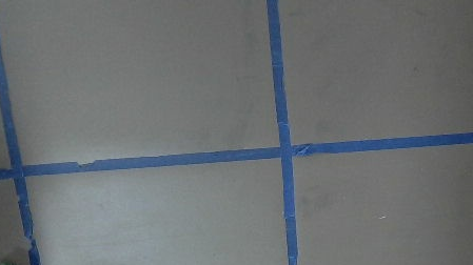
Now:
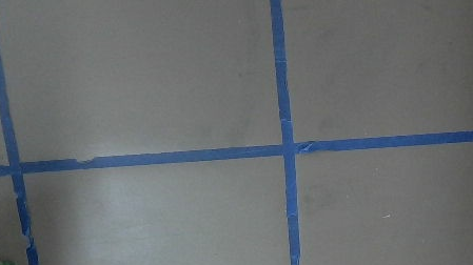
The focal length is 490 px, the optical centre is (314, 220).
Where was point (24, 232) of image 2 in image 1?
[26, 234]
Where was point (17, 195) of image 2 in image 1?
[19, 197]
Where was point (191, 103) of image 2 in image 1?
[190, 107]
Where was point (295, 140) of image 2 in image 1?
[292, 142]
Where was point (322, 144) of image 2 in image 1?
[319, 147]
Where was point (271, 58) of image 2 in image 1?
[268, 62]
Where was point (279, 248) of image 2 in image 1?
[277, 249]
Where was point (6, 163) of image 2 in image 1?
[9, 166]
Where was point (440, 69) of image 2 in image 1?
[434, 73]
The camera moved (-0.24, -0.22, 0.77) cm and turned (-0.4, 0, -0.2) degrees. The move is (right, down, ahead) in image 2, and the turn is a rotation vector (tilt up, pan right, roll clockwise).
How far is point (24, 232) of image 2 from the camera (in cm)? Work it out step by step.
Same point in image 1: (26, 234)
Lens distortion: small
Corrected for the turn = (26, 234) rotated by (0.4, 0, 0.2) degrees = (26, 230)
Shift in x = 26 - 24 = 2 px, too small to triangulate
Estimated depth ≈ 44.7 cm
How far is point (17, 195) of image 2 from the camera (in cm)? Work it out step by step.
Same point in image 1: (19, 197)
Lens distortion: small
Corrected for the turn = (19, 197) rotated by (0.4, 0, 0.2) degrees = (19, 193)
Shift in x = 19 - 17 = 2 px, too small to triangulate
Estimated depth ≈ 43.9 cm
